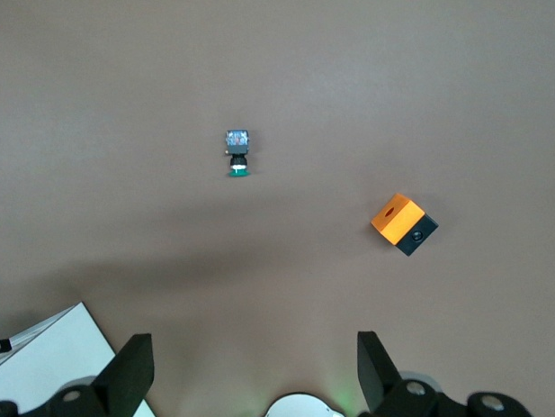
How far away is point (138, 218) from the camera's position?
0.663 m

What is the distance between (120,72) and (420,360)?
790mm

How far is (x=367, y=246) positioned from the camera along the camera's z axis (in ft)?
2.139

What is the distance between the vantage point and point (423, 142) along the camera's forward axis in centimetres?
60.6

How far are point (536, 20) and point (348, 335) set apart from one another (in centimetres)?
63.5

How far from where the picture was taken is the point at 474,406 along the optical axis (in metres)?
0.095

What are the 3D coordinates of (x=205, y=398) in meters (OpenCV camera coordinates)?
(-0.155, 0.409, 0.743)

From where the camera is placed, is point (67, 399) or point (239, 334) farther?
point (239, 334)

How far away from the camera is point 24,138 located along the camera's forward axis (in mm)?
641

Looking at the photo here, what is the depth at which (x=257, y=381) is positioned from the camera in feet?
2.385

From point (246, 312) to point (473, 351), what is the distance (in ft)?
1.510

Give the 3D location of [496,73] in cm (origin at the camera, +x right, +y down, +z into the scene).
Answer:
(36.5, -22.5, 57.6)

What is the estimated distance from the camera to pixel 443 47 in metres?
0.572

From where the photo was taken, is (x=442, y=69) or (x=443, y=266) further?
(x=443, y=266)

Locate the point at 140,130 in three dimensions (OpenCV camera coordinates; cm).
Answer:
(-24.7, -14.1, 62.7)

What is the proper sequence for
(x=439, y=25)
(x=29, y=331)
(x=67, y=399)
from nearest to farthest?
(x=67, y=399)
(x=439, y=25)
(x=29, y=331)

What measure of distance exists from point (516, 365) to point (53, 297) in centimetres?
95.0

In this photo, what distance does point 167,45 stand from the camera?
1.948 feet

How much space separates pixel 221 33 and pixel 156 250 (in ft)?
1.351

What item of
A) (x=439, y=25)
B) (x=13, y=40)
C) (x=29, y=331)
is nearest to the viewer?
(x=439, y=25)

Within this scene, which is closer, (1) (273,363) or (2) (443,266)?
(2) (443,266)

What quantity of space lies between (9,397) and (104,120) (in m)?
0.452

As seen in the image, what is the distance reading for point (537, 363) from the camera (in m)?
0.685
